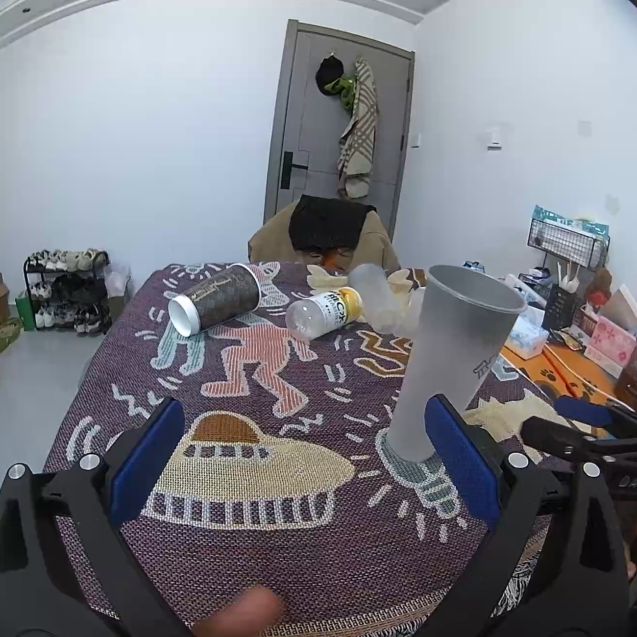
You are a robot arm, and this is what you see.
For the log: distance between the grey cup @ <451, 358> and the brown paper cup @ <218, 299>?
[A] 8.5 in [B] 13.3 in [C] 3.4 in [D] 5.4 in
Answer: [B]
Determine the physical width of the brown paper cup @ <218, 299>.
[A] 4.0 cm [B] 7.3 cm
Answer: [B]
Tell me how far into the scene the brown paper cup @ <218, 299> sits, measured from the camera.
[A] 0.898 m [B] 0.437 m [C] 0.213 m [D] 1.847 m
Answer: [B]
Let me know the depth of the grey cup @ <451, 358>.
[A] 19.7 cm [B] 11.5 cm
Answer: [A]
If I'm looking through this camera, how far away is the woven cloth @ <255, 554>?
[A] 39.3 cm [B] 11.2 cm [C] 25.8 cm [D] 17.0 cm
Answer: [D]
